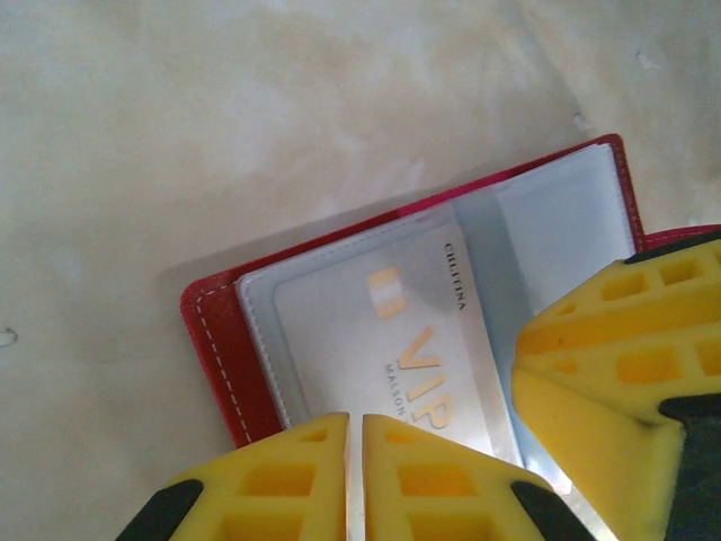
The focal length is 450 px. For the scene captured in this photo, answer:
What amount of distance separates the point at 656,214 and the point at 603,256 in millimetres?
58

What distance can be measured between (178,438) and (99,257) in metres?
0.041

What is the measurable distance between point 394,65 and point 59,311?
0.100 metres

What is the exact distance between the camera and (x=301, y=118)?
10.8 cm

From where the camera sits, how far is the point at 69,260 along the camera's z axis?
0.279 ft

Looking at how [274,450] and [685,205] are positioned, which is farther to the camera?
[685,205]

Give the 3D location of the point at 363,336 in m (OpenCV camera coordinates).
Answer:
(0.002, 0.014, 0.104)

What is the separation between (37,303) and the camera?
0.083 metres

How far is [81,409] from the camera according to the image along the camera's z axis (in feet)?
0.281

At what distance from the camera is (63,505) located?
8.4 cm

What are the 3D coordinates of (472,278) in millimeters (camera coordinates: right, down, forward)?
(32, 1, 119)

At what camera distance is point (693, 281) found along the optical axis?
0.312 feet

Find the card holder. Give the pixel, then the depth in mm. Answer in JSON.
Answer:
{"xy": [213, 349], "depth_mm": 93}

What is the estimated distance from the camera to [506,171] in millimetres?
139

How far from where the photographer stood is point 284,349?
9.6cm

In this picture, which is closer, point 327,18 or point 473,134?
point 327,18

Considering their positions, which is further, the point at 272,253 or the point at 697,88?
the point at 697,88

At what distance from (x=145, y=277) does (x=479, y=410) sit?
90 mm
